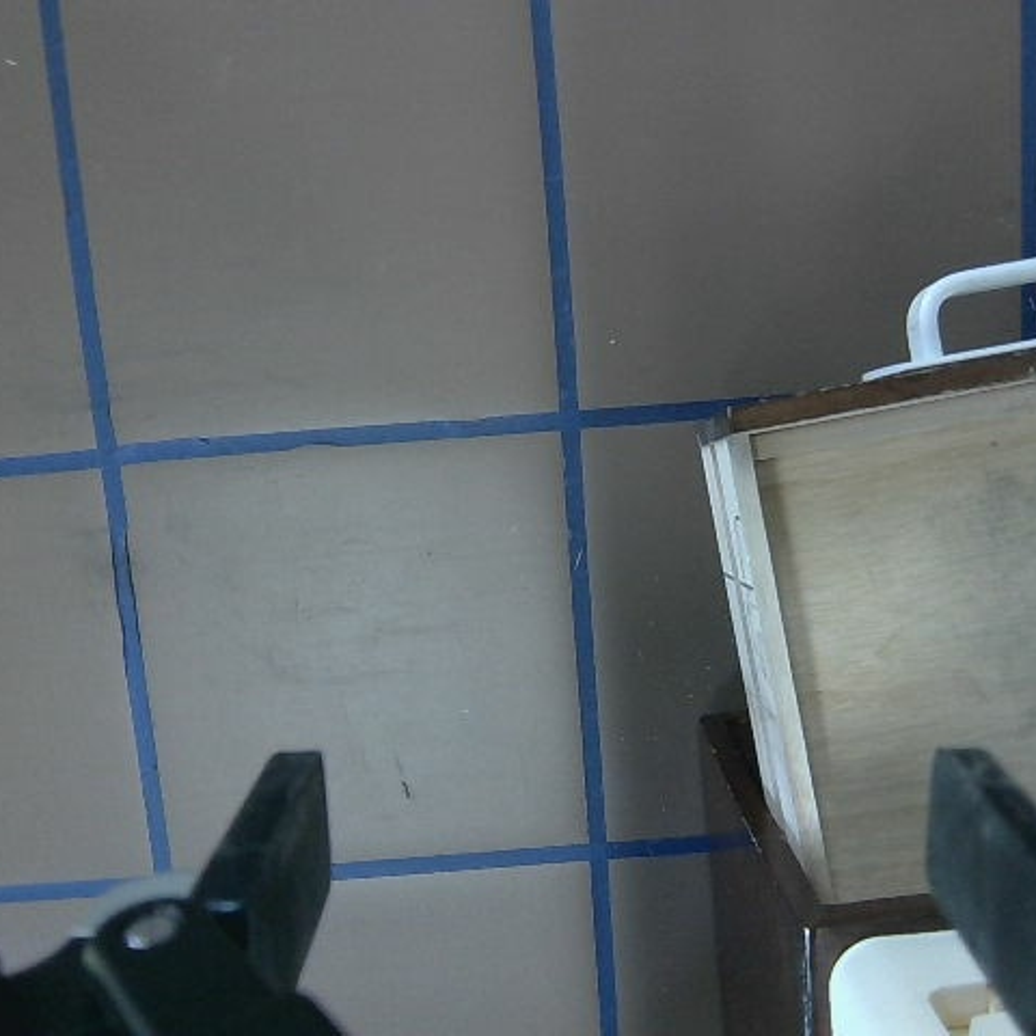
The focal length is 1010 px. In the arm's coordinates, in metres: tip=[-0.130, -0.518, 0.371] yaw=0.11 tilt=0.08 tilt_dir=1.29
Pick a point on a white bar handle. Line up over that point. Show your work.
White bar handle: pixel (1034, 268)
Where the gripper would land: (571, 498)
Gap right in the image ≈ 0.171 m
Gap up in the image ≈ 0.098 m
Image right, in the arm's axes = (cos(yaw), sin(yaw)) = (cos(0.11), sin(0.11)) = (0.994, 0.110)
Image up, in the arm's axes = (-sin(yaw), cos(yaw)) = (-0.110, 0.994)
Move = gap right * image right + gap up * image up = 0.171 * (0.994, 0.110) + 0.098 * (-0.110, 0.994) = (0.159, 0.116) m
New position = tip + move = (-0.130, -0.518) + (0.159, 0.116) = (0.029, -0.402) m
Distance to move = sqrt(0.159^2 + 0.116^2) = 0.197 m
Lined up to begin with (within 0.02 m)? 0.197 >= 0.02, so no
